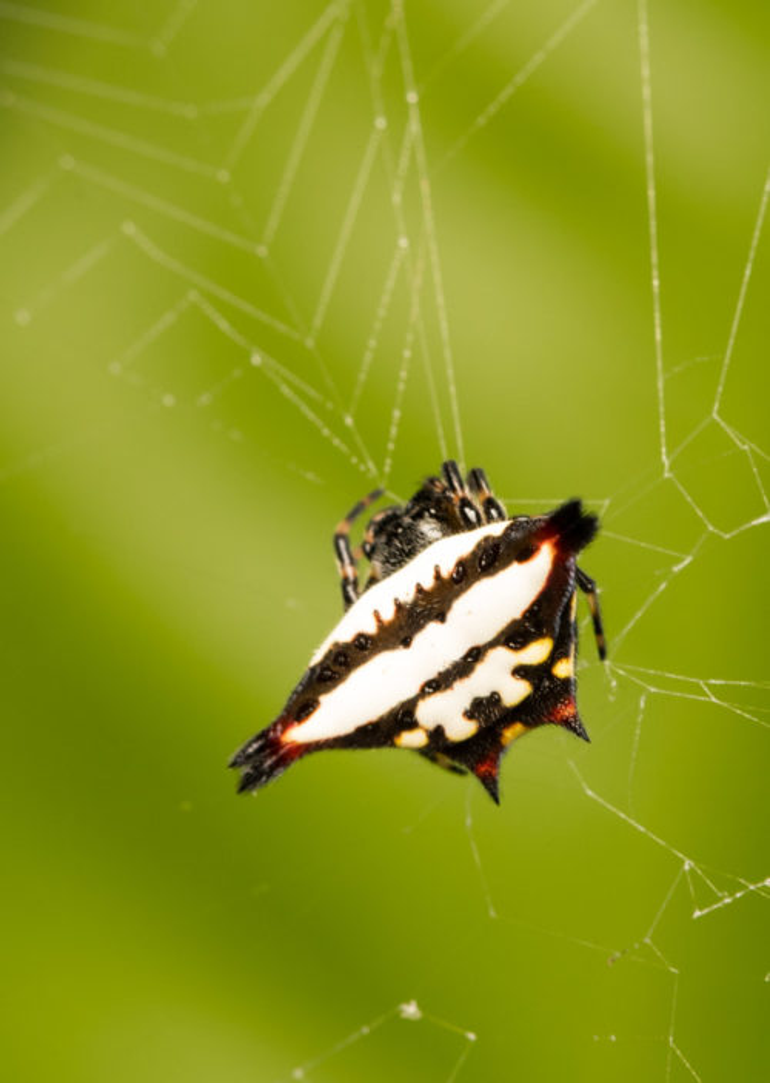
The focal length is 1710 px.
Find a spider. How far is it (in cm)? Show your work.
Pixel: (444, 635)
Edge pixels: (241, 789), (592, 515)
Apparent size = √((592 − 241)² + (789 − 515)²) = 445 px
Actual size ≈ 1.0 cm
Distance from the camera = focal length × actual size / apparent size = 1710 × 1.0 / 445 = 3.8 cm
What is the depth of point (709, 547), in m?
0.04
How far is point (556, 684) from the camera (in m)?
0.04
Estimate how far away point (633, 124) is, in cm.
4.7
